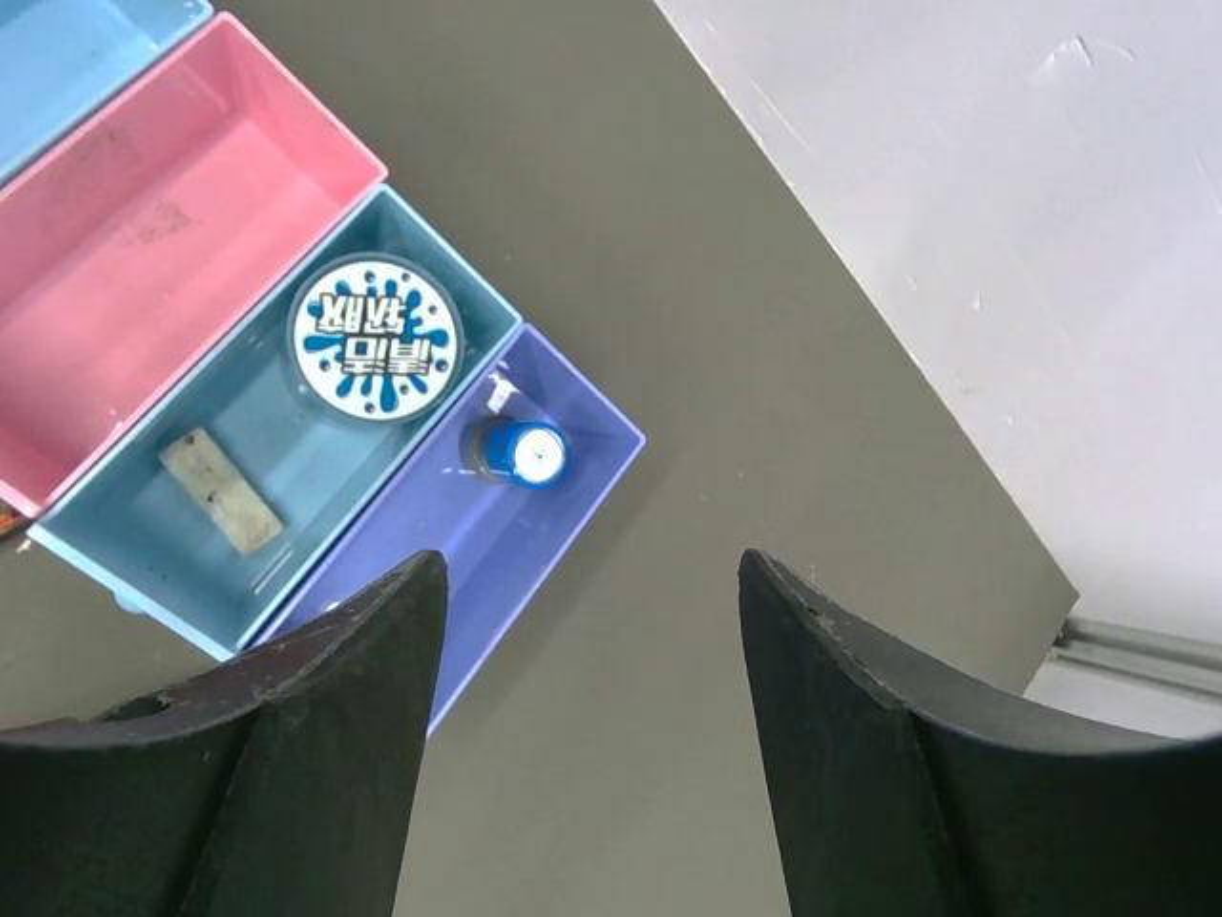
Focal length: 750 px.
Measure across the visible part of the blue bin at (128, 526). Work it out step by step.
True size ≈ 16.9 cm
Edge pixels: (122, 604), (461, 260)
Apparent size = √((461 - 122)² + (604 - 260)²) = 483 px
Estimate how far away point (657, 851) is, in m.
0.412
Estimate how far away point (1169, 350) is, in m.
0.364
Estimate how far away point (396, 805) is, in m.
0.112
